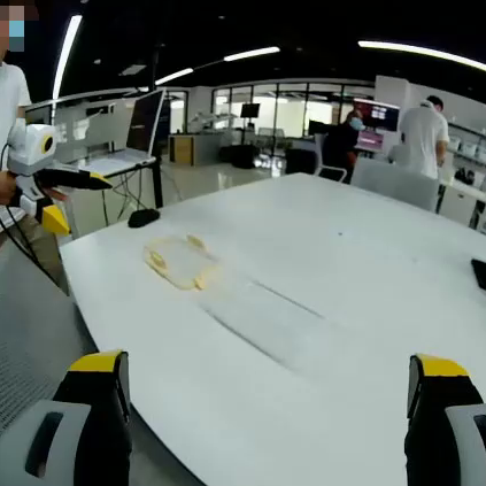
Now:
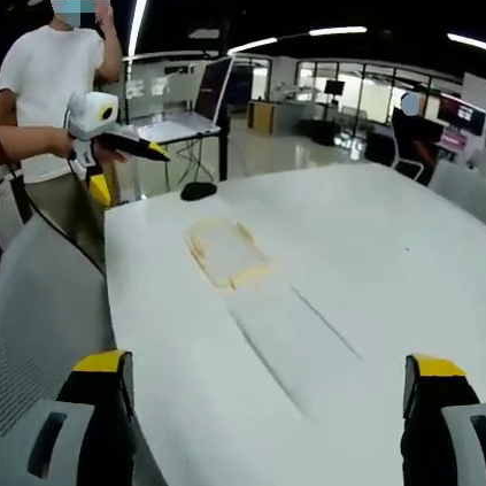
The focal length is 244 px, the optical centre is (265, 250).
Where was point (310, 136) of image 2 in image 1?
[231, 161]
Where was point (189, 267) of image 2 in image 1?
[152, 279]
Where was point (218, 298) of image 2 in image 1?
[187, 298]
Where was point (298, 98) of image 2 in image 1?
[215, 126]
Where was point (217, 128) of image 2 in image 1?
[153, 158]
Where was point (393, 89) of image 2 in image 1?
[307, 103]
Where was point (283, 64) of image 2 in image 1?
[199, 94]
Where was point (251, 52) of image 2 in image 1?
[168, 85]
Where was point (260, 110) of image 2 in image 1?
[180, 143]
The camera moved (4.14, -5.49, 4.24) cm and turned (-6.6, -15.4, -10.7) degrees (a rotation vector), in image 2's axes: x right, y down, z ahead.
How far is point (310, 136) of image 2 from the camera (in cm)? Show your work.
Match in image 1: (231, 161)
Lens distortion: too large to triangulate
Depth by eye ~ 477.7 cm
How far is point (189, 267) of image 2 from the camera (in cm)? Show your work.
Match in image 1: (152, 279)
Lens distortion: too large to triangulate
Depth by eye ~ 40.8 cm
